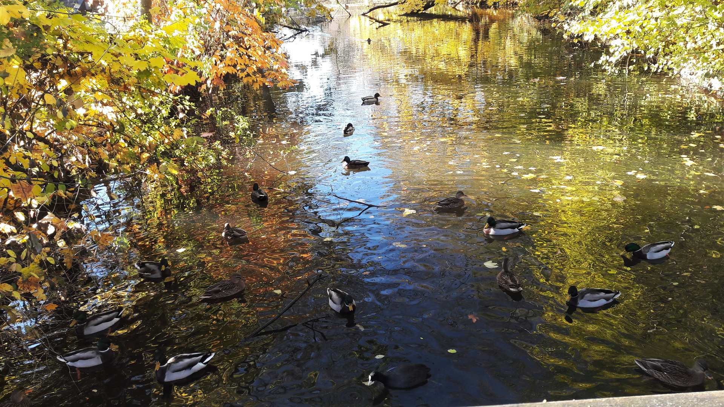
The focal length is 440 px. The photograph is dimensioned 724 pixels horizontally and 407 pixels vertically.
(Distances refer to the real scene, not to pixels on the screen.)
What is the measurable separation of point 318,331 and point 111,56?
4155 mm

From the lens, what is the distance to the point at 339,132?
15367 millimetres

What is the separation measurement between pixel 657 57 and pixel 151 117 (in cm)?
1785

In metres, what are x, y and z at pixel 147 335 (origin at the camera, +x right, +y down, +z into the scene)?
(-2.97, 1.83, 6.04)

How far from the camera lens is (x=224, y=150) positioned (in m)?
13.1

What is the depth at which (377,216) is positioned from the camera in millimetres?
8938

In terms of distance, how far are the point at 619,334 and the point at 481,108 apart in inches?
501

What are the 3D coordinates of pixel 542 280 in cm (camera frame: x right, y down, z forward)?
(269, 116, 650)

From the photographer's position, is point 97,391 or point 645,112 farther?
point 645,112

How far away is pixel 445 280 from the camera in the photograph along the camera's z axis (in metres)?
6.69

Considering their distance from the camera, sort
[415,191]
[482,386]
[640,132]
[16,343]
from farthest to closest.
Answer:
[640,132] > [415,191] > [16,343] > [482,386]

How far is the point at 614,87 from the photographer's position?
18594mm

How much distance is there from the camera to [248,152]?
13.0 metres

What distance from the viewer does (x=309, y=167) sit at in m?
12.4

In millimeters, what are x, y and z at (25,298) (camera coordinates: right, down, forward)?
(-4409, 1244, 5715)

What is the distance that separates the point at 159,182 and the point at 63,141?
591cm

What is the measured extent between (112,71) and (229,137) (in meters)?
9.40

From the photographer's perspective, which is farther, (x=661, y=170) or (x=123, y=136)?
(x=661, y=170)

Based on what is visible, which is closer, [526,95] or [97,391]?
[97,391]

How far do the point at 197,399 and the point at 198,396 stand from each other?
0.16ft

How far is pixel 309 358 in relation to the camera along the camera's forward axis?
538 cm

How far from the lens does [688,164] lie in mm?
10211

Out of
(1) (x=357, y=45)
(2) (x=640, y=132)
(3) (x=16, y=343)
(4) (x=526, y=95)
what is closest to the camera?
(3) (x=16, y=343)
